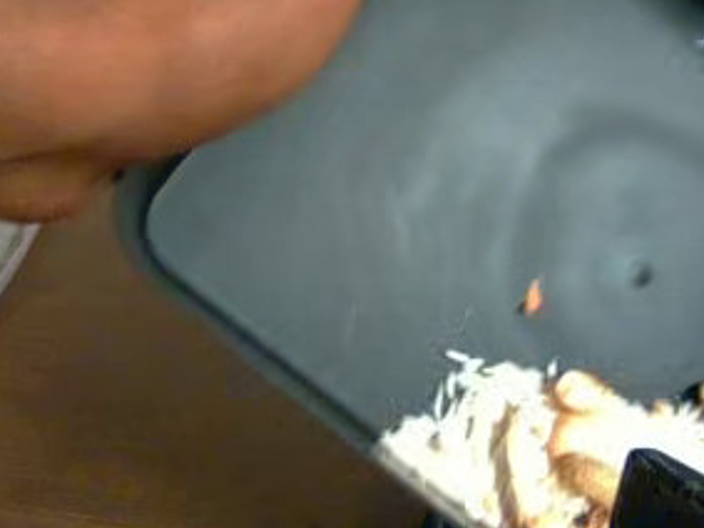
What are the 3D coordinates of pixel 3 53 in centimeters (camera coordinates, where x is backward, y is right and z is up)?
(-13.5, -6.2, 3.8)

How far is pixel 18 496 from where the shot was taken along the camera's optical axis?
297mm

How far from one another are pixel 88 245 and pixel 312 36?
306mm

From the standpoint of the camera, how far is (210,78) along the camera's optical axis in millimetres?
161

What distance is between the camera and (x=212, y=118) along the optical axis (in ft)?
0.550

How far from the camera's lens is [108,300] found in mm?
405

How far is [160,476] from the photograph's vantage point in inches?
12.47

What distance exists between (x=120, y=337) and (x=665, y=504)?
32.4 cm

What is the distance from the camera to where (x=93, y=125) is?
0.499 feet

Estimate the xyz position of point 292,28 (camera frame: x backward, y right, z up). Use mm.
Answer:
(-170, -13, 50)

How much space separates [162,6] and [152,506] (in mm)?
213

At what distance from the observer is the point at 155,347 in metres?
0.379

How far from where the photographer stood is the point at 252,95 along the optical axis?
0.559ft

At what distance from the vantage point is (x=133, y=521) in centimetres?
29.8

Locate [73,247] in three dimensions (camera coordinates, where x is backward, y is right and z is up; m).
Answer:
(-0.438, -0.157, 0.009)
